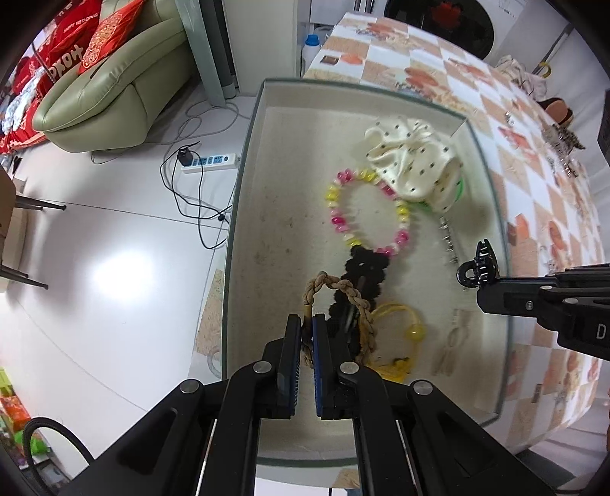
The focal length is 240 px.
Tell me if the power strip at pixel (209, 162) is beyond 100 centimeters from the camera. (Y/N) Answer: N
How far apart are the point at (398, 392) and the open tray at pixel (244, 183) in real space, point to point (cm)? Tell me briefly. Answer: roughly 14.7 centimeters
How far away does the point at (346, 164) sit from the point where this was shot (cm)? Answer in a sentence. Answer: The depth is 18.3 centimeters.
